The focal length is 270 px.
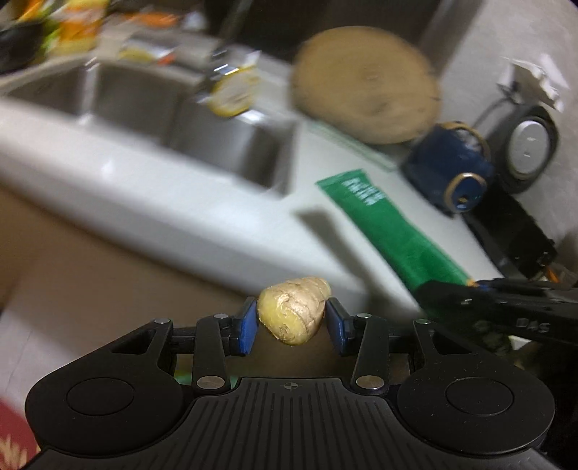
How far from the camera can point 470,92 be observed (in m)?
0.600

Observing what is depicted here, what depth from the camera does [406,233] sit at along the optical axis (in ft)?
0.715

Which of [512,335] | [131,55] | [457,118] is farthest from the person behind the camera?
[457,118]

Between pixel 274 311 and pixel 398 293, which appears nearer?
pixel 274 311

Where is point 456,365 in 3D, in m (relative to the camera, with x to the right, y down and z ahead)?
(0.048, 0.036, 0.060)

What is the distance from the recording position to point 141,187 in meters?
0.222

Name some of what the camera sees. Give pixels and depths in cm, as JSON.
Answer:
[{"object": "green wrapper", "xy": [382, 227], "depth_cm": 22.6}, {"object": "blue cooker", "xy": [451, 173], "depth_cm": 53.9}]

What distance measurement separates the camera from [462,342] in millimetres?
72

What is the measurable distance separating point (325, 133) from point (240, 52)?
0.333 m

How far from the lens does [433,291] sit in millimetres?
177

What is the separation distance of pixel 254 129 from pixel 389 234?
18.19 inches

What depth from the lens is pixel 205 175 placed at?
282mm

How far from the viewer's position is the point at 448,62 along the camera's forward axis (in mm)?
561

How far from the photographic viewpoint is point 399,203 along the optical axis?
503 millimetres

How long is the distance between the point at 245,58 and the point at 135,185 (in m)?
0.580

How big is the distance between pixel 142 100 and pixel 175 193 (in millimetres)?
534

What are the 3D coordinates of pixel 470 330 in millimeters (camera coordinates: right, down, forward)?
(124, 64, 148)

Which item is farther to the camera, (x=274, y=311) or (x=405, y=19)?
(x=405, y=19)
